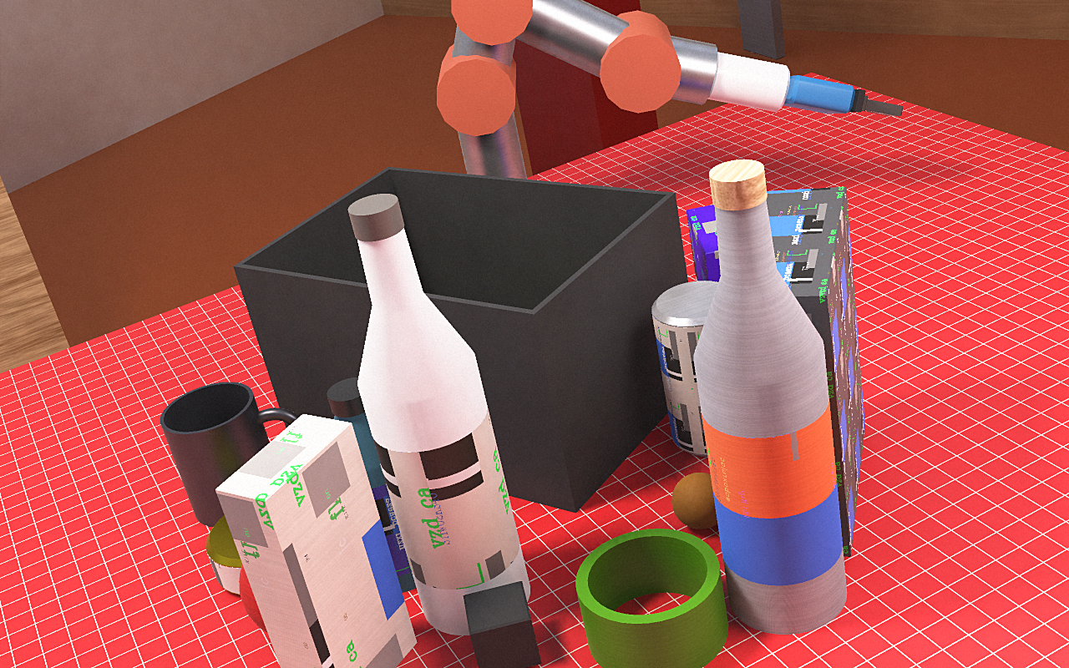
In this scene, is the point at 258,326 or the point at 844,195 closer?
the point at 844,195

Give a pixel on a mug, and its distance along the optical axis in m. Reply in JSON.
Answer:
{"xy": [218, 443], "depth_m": 1.023}

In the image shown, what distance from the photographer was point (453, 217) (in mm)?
1192

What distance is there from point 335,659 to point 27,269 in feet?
5.53

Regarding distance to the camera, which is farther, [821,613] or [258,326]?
[258,326]

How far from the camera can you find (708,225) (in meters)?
1.15

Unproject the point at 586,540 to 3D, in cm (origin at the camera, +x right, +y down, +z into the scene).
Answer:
(3.8, 14.9, 95.9)

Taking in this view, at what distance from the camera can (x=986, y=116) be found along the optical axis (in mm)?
3349

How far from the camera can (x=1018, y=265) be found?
3.903 feet

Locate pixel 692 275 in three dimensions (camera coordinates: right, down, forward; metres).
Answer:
(0.153, -0.057, 1.289)

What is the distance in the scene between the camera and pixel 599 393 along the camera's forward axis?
993 mm

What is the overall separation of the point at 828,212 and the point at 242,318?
711 mm

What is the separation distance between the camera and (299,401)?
3.680 feet

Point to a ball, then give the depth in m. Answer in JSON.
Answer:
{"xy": [695, 501], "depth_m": 0.923}

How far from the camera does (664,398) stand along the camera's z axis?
1.08m

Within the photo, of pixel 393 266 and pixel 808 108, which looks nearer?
pixel 393 266

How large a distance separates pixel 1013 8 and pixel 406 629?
340.7 cm

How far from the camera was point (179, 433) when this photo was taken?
101.9cm

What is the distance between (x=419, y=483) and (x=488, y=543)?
0.07 metres
